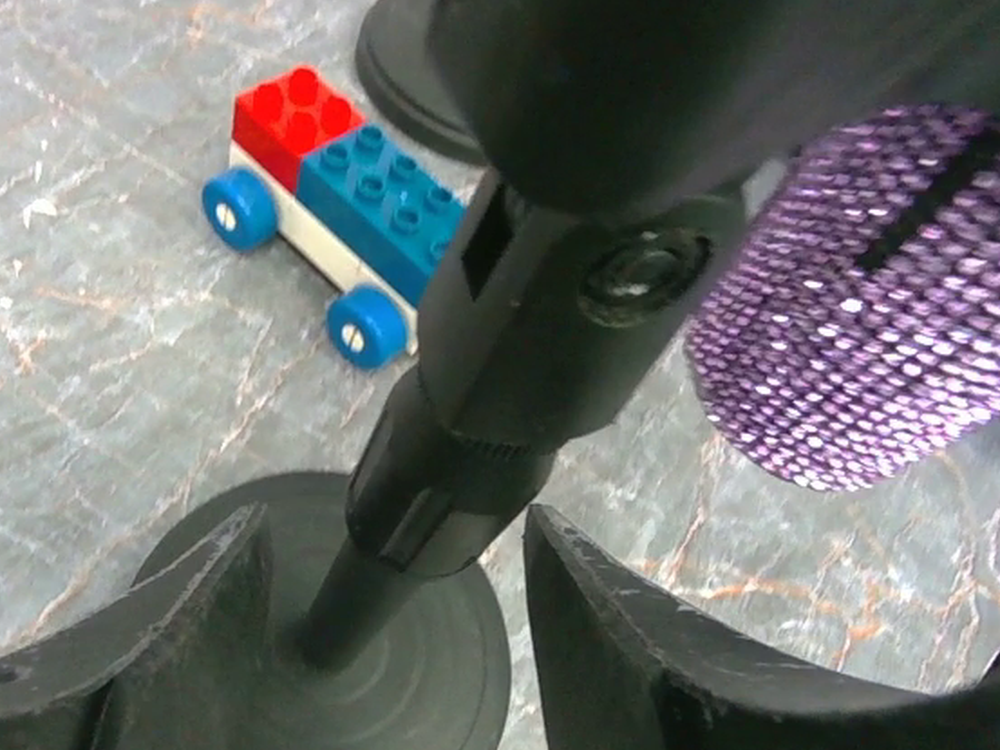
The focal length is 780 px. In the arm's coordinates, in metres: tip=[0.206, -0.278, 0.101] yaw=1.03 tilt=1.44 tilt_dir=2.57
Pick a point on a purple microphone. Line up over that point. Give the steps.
Purple microphone: pixel (932, 282)
Going straight down, the gripper lands at: (326, 654)
Gap right in the image ≈ 0.028 m
Gap up in the image ≈ -0.015 m (measured parallel to the ground, though from here the point appears above the landing spot)
Image right, in the arm's axes = (cos(yaw), sin(yaw)) = (cos(1.03), sin(1.03)) = (0.515, 0.857)
Image up, in the arm's axes = (-sin(yaw), cos(yaw)) = (-0.857, 0.515)
Move = gap right × image right + gap up × image up = 0.028 × (0.515, 0.857) + (-0.015) × (-0.857, 0.515) = (0.027, 0.016) m
Goal = tip + move = (0.206, -0.278) + (0.027, 0.016) = (0.233, -0.262) m
Distance to move = √(0.027² + 0.016²) = 0.031 m
Already lined up (within 0.02 m)? 0.031 ≥ 0.02, so no
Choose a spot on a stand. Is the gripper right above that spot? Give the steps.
Stand: pixel (367, 738)
Going straight down, the gripper lands at: (326, 654)
Gap right in the image ≈ 0.010 m
Gap up in the image ≈ -0.025 m
Image right, in the arm's axes = (cos(yaw), sin(yaw)) = (cos(1.03), sin(1.03)) = (0.515, 0.857)
Image up, in the arm's axes = (-sin(yaw), cos(yaw)) = (-0.857, 0.515)
Move = gap right × image right + gap up × image up = 0.010 × (0.515, 0.857) + (-0.025) × (-0.857, 0.515) = (0.027, -0.004) m
Goal = tip + move = (0.206, -0.278) + (0.027, -0.004) = (0.233, -0.282) m
Distance to move = √(0.027² + (-0.004)²) = 0.027 m
Lined up (within 0.02 m)? 0.027 ≥ 0.02, so no
